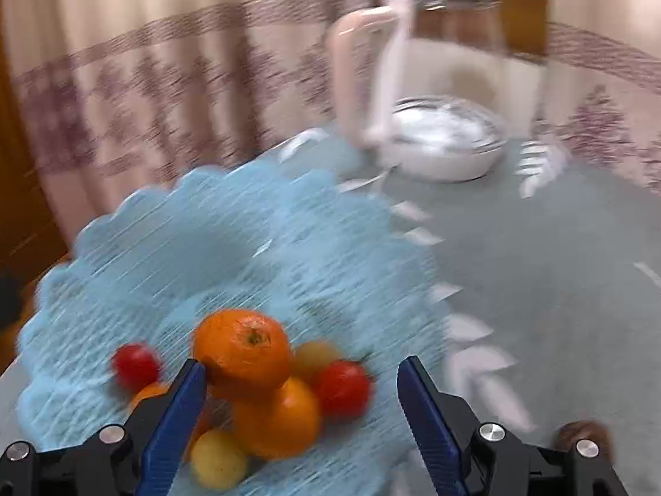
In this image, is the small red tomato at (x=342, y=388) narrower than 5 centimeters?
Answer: yes
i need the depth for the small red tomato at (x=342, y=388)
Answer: 14.8 centimeters
